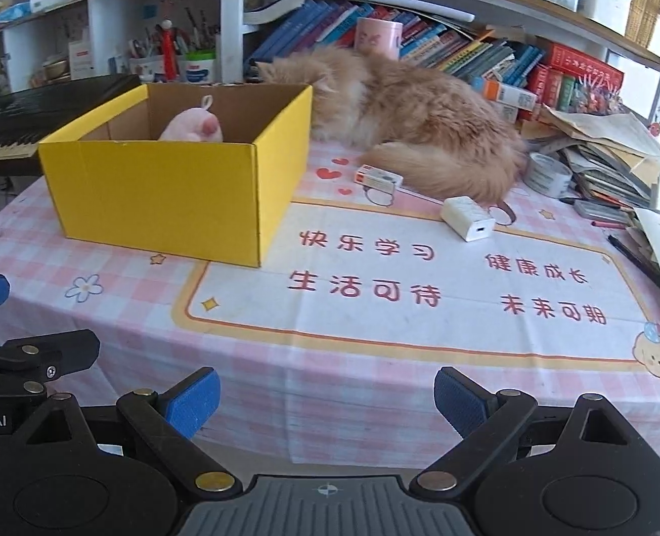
Taking depth into account, what's the distance between the box at (163, 194) and the cat at (415, 128)? Roughly is fine. The distance is about 35 centimeters.
camera to the glossy white plastic charger at (470, 218) distance pls
Roughly is fine. Looks like 38 centimeters.
So which is further, the cat at (415, 128) or the box at (163, 194)? The cat is more distant.
Can you see whether the surface at (248, 501) or the surface at (74, 136) is farther from the camera? The surface at (74, 136) sits farther back.
How much farther from the camera is the surface at (364, 178) than the surface at (425, 322)? Roughly is fine. The surface at (364, 178) is farther by 17 centimeters.
